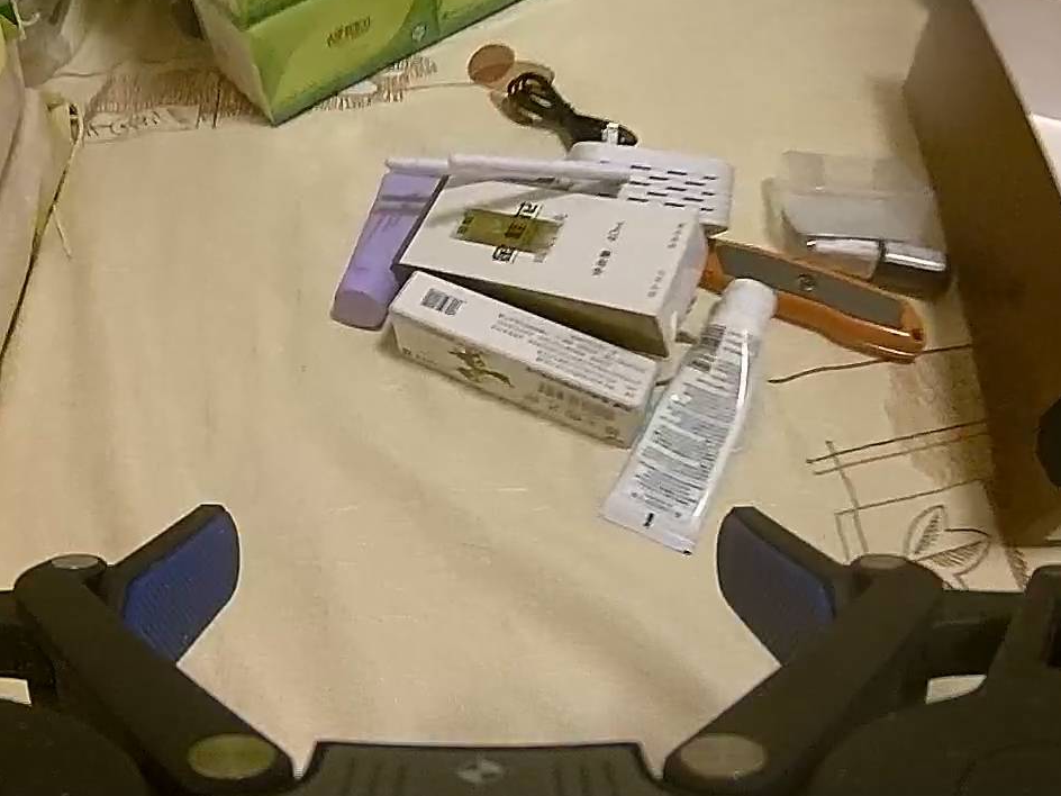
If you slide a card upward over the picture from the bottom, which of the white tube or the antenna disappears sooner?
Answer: The white tube.
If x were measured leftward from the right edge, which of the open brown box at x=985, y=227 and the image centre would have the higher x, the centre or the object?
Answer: The centre.
